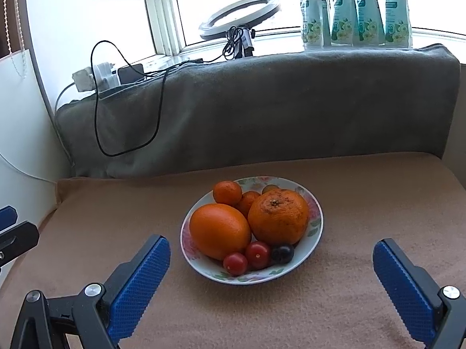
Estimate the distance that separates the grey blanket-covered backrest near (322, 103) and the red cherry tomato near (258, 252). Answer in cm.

approximately 23.6cm

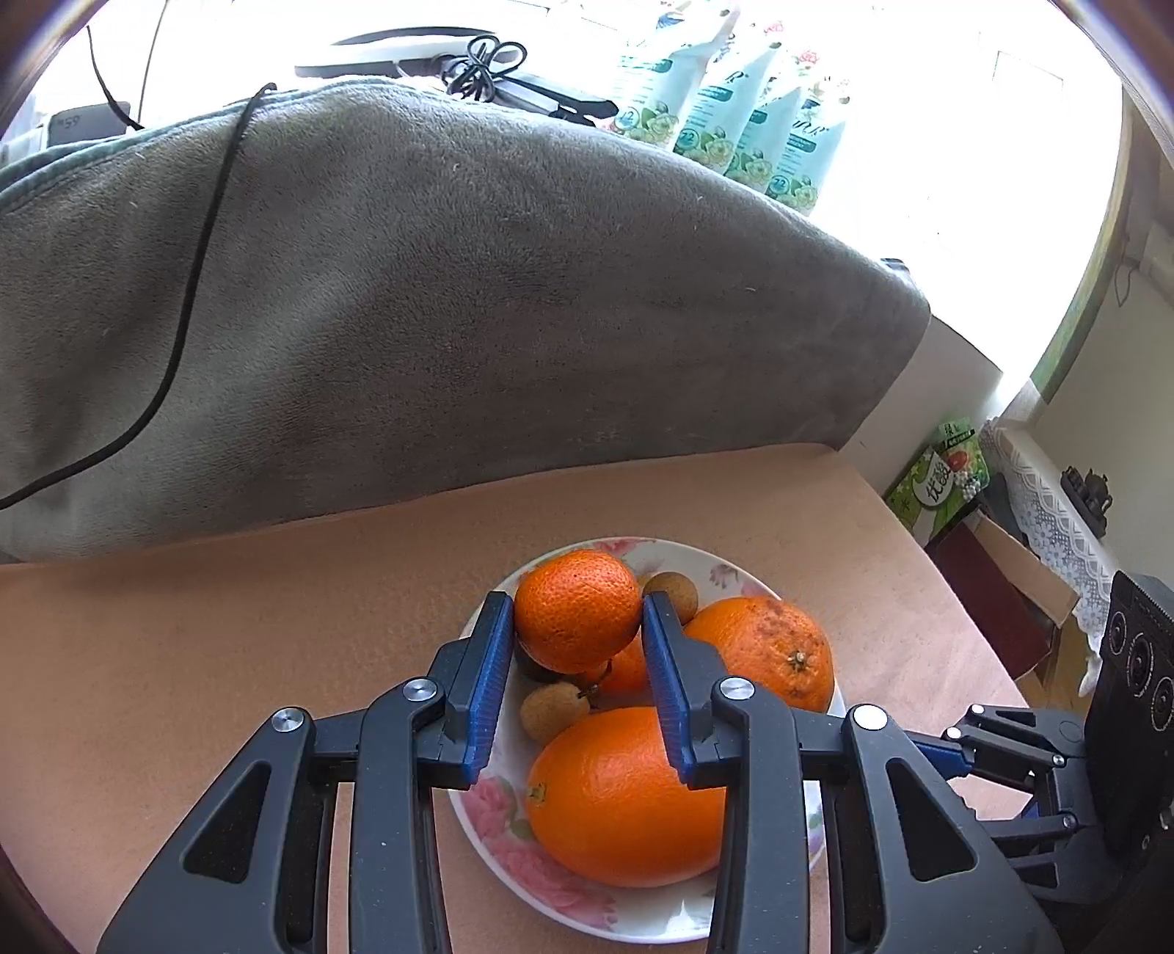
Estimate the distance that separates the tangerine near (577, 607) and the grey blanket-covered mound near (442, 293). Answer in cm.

approximately 11.0cm

